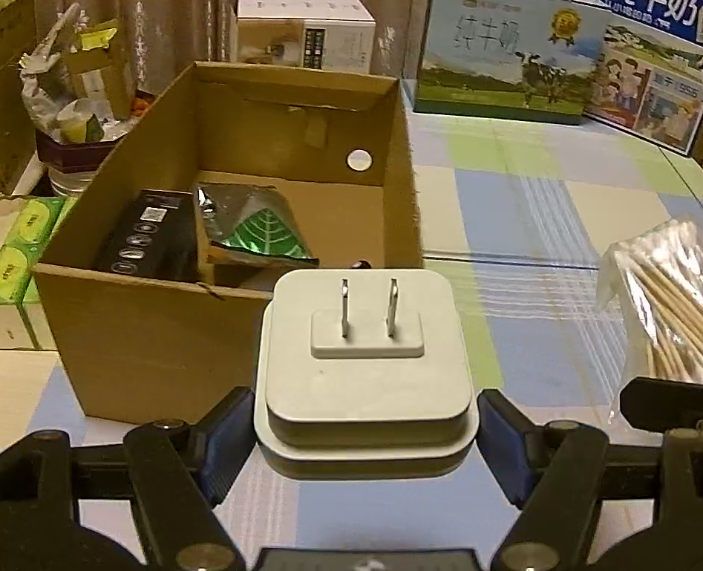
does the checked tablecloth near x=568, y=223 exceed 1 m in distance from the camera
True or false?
False.
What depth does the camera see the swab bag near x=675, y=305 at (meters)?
0.168 m.
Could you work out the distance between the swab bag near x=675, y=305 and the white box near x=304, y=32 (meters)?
0.611 m.
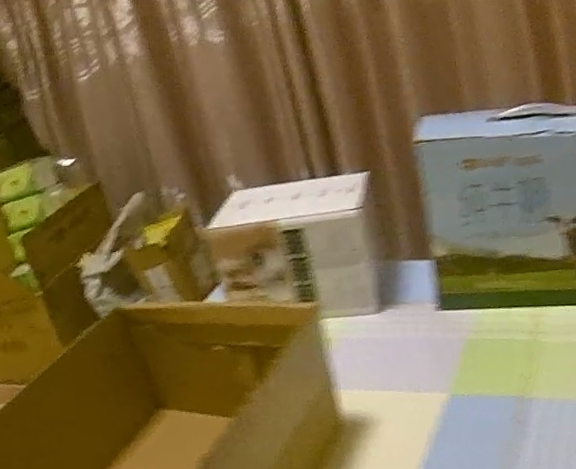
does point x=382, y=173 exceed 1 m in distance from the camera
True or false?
True.
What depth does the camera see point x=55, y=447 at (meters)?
0.486 m.
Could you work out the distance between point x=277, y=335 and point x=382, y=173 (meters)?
1.225 m.
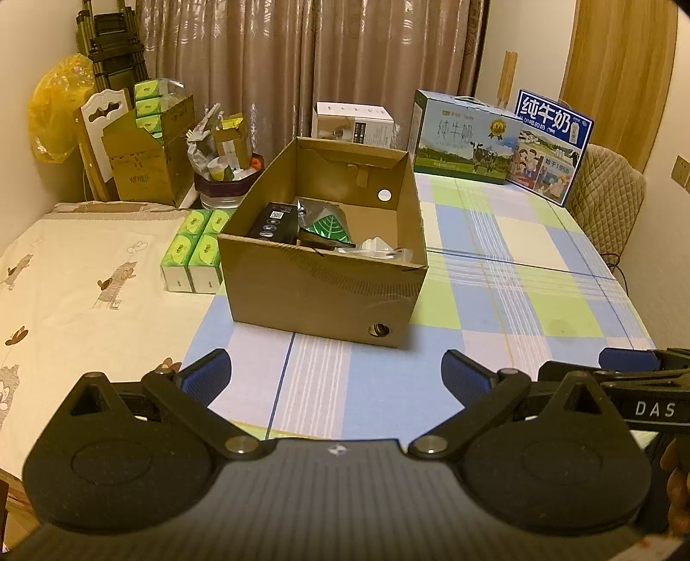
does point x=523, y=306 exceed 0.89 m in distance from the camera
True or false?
False.
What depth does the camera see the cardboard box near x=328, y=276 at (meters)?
0.317 m.
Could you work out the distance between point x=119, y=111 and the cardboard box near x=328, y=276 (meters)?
1.453 m.
